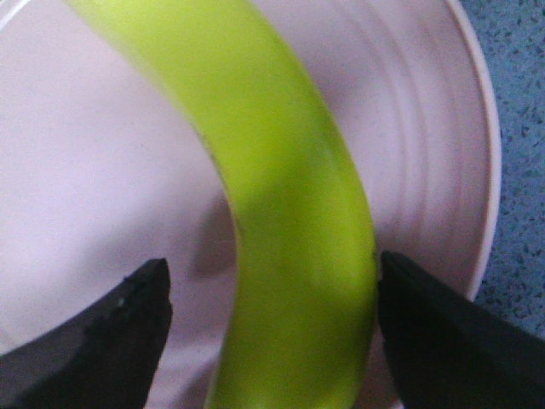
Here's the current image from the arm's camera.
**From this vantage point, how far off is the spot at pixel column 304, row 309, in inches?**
3.8 in

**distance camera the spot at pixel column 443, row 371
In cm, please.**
7.9 cm

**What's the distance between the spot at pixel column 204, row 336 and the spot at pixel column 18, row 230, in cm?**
6.9 cm

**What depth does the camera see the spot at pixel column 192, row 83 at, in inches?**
3.9 in

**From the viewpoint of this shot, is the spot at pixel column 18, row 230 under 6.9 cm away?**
No

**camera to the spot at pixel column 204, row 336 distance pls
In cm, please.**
13.1 cm

